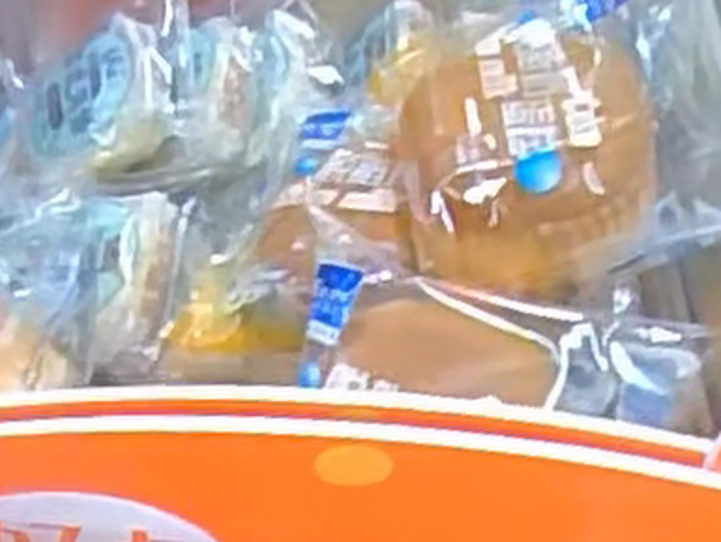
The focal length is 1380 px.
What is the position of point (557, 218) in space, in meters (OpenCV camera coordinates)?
(0.052, -0.015, 0.380)

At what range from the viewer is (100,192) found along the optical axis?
0.50 meters

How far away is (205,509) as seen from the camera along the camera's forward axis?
27.0 cm

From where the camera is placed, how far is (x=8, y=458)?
25.8 centimetres

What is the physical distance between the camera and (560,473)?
26.2 centimetres

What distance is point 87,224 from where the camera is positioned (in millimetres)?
484

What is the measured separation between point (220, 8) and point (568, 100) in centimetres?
19.6

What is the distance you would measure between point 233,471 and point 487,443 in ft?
0.15

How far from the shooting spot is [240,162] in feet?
1.65

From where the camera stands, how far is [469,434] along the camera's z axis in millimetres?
254

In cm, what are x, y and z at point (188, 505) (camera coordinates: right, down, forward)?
(-3.4, 4.5, 27.0)

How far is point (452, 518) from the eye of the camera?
10.79 inches

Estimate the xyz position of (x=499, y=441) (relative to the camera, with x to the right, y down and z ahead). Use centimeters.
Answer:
(2.4, 3.0, 25.5)

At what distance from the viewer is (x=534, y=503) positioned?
269 millimetres
